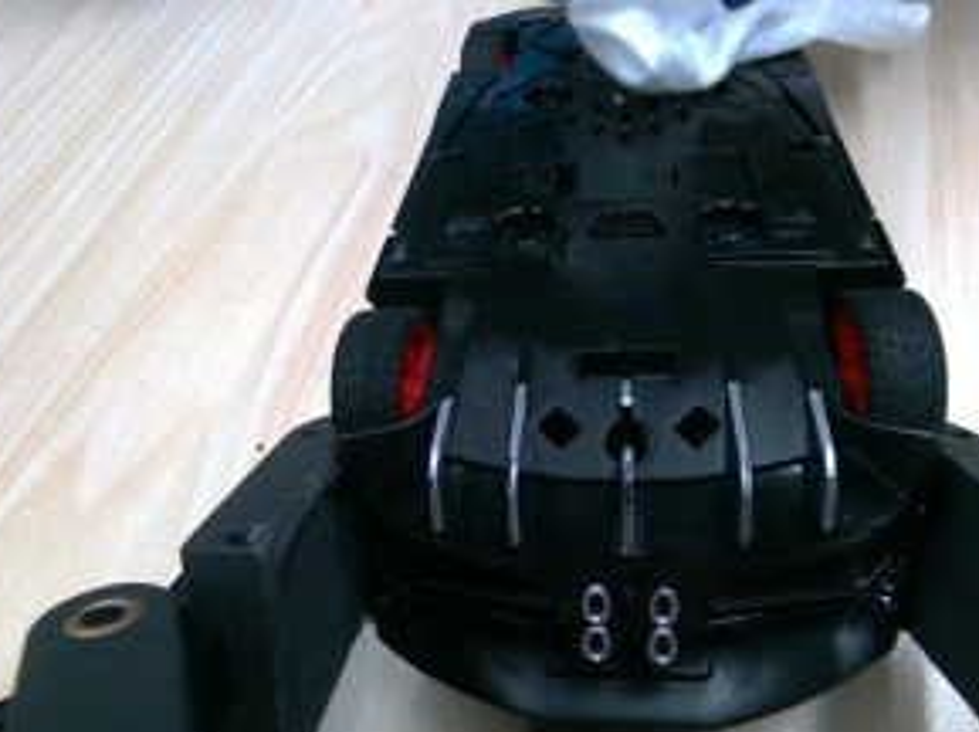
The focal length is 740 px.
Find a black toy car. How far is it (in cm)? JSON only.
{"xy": [641, 357], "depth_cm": 7.4}
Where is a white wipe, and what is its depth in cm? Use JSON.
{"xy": [665, 42], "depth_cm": 10.5}
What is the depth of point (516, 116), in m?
0.108
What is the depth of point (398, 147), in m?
0.175
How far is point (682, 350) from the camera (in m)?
0.074
